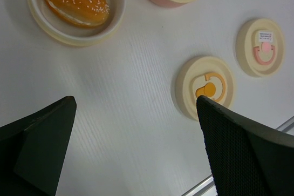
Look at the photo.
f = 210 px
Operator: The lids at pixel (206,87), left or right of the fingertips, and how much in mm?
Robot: 122 mm to the right or so.
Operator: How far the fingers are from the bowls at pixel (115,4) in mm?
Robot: I'd put it at 168 mm.
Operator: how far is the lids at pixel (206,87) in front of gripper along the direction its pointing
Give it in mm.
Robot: It's 131 mm.
